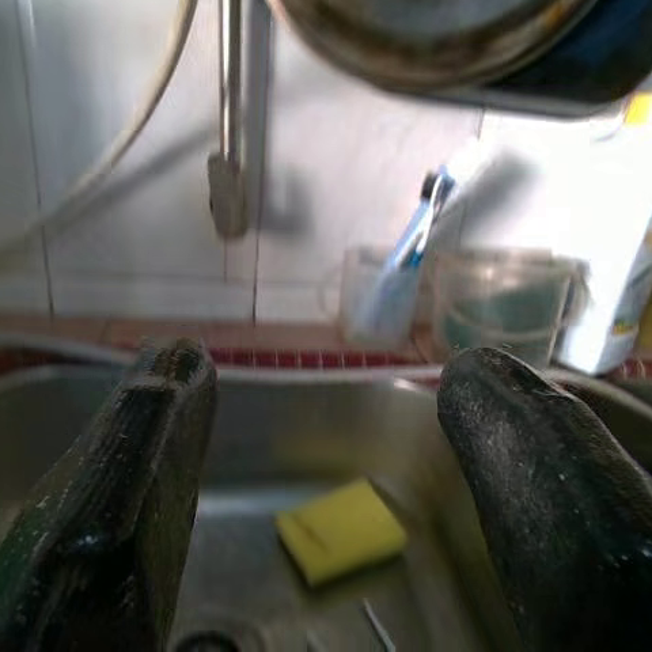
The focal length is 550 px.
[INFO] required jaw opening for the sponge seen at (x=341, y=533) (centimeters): 6
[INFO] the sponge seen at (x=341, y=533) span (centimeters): 9
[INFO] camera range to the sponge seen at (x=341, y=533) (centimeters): 46
